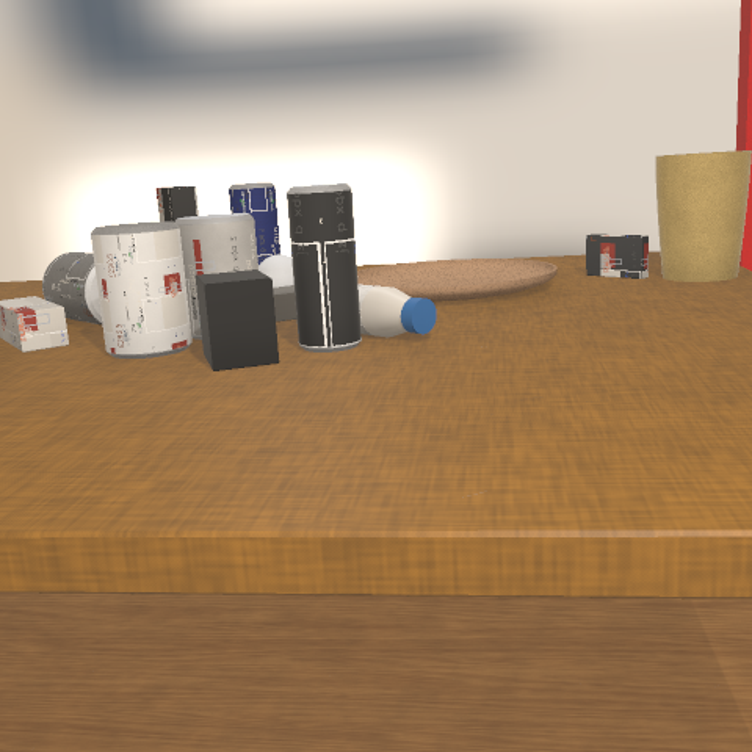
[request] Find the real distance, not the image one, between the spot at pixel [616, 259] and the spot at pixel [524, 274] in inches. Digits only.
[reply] 4.2
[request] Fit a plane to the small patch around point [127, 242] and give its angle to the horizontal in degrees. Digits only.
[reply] 90
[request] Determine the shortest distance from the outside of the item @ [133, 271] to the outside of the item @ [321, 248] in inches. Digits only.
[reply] 4.0
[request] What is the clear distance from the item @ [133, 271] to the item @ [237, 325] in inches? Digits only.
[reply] 1.1
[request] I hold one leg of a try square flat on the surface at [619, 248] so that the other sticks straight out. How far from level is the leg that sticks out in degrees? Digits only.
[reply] 0
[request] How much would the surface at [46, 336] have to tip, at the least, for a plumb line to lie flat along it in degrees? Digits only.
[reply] 0
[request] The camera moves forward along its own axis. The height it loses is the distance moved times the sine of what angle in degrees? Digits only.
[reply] 14
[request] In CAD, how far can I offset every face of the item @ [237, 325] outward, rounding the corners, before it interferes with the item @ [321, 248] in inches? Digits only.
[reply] 1.0
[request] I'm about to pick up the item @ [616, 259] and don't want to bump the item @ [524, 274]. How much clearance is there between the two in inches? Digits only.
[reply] 2.3
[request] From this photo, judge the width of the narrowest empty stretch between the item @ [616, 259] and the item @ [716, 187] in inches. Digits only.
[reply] 0.4
